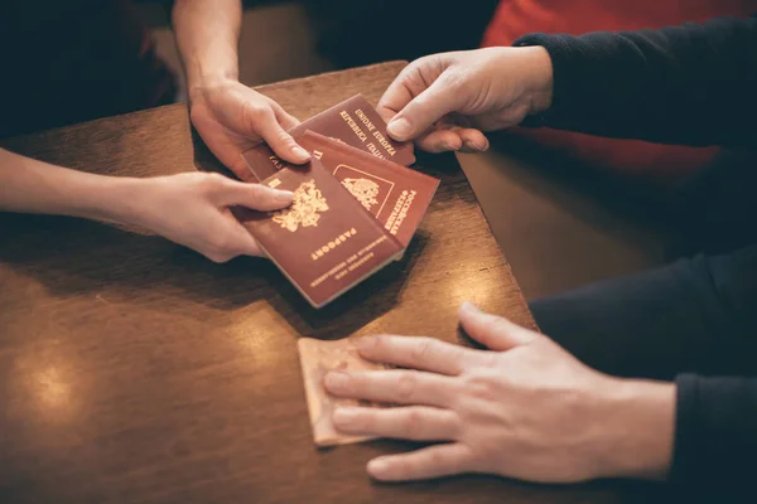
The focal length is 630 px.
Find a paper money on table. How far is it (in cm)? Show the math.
Location: (316, 391)
Endpoints: (328, 342), (332, 445)
Span in the image = sqrt((332 - 328)^2 + (445 - 342)^2) = 103 px
Actual span: about 6.6 cm
Depth = focal length * actual span / span in the image = 630 * 6.6 / 103 = 40.4 cm
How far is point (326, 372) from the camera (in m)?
0.400
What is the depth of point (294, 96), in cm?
51.1
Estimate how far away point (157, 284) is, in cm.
42.9
